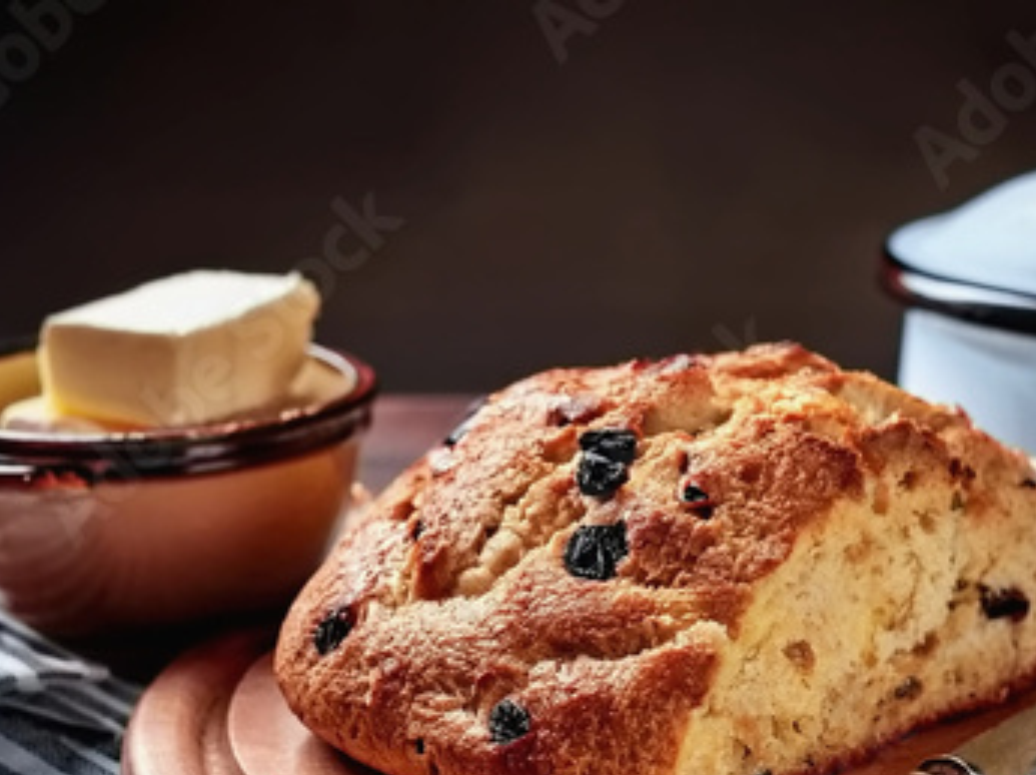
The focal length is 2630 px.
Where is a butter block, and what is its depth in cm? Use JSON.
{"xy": [178, 349], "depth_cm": 67.6}
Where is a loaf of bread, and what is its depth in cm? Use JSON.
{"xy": [680, 593], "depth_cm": 57.2}
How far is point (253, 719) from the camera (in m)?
0.63
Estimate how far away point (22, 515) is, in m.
0.68
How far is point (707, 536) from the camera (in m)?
0.58
